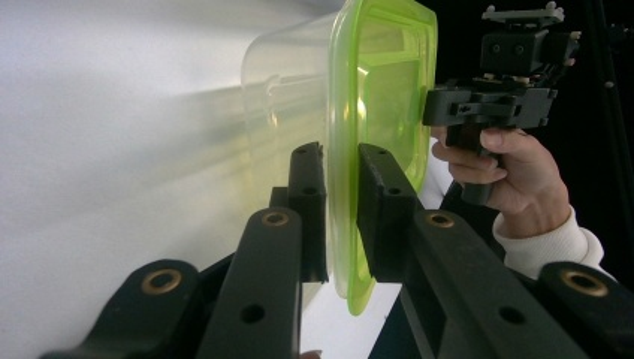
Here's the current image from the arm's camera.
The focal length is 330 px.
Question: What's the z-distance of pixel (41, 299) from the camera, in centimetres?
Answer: About 7.9 centimetres.

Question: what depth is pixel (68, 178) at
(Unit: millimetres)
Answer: About 90 millimetres.

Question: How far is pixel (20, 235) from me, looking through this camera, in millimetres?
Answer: About 79 millimetres.

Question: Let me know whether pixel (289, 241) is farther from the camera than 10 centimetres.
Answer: No.

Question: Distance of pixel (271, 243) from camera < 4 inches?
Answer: Yes.

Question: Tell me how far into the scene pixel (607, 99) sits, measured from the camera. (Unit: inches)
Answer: About 37.4 inches.

